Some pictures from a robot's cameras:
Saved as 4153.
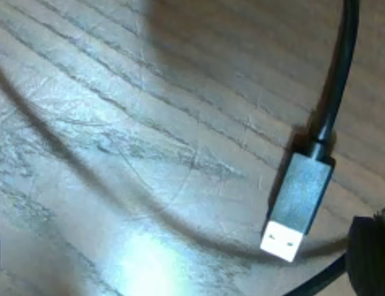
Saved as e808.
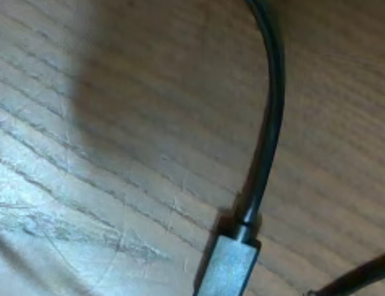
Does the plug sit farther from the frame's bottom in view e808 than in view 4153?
No.
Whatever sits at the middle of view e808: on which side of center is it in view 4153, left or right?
Right.
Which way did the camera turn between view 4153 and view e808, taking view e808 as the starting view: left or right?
Left.
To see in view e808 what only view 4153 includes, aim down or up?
Down.
